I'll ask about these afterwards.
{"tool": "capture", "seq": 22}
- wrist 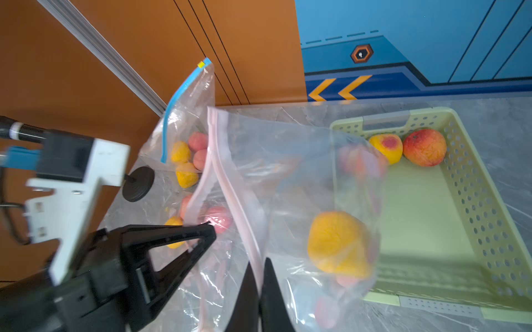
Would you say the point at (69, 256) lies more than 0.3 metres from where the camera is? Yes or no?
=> No.
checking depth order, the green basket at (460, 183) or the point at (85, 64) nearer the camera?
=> In this photo, of the green basket at (460, 183) and the point at (85, 64), the one closer to the camera is the green basket at (460, 183).
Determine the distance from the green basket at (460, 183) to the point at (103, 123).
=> The point at (103, 123) lies at a distance from the green basket at (460, 183) of about 0.934 metres.
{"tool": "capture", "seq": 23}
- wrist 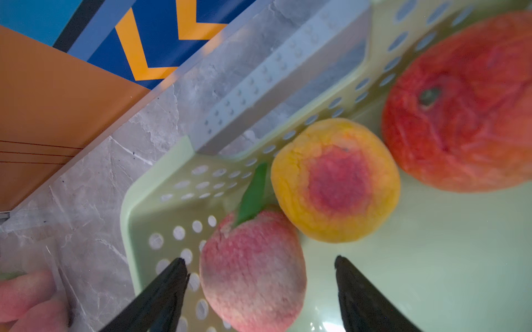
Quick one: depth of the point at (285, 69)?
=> The range from the camera to the point at (285, 69) is 0.069 metres.
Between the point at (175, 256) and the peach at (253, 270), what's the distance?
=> Between the point at (175, 256) and the peach at (253, 270), the distance is 0.055 metres.
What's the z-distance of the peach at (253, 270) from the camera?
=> The estimated depth of the peach at (253, 270) from the camera is 0.090 metres.
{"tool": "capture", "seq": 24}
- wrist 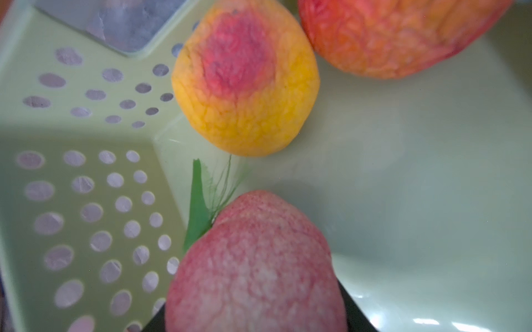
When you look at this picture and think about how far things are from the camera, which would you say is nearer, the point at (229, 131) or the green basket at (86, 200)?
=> Looking at the point at (229, 131) and the green basket at (86, 200), what sits nearer the lens is the point at (229, 131).
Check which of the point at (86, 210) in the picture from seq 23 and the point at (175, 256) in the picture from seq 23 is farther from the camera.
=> Of the point at (86, 210) in the picture from seq 23 and the point at (175, 256) in the picture from seq 23, the one farther from the camera is the point at (86, 210) in the picture from seq 23.
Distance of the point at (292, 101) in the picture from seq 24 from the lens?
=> The point at (292, 101) in the picture from seq 24 has a depth from the camera of 0.069 metres.
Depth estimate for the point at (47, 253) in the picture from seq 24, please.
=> Relative to the camera, the point at (47, 253) in the picture from seq 24 sits at a depth of 0.076 metres.
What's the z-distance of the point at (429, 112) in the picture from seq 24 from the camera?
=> The point at (429, 112) in the picture from seq 24 appears at a camera distance of 0.087 metres.
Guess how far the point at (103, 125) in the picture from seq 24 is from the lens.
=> Seen from the camera, the point at (103, 125) in the picture from seq 24 lies at a depth of 0.110 metres.
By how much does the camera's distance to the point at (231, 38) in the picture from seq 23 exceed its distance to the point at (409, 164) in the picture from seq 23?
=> The point at (231, 38) in the picture from seq 23 is more remote from the camera than the point at (409, 164) in the picture from seq 23 by 0.101 metres.
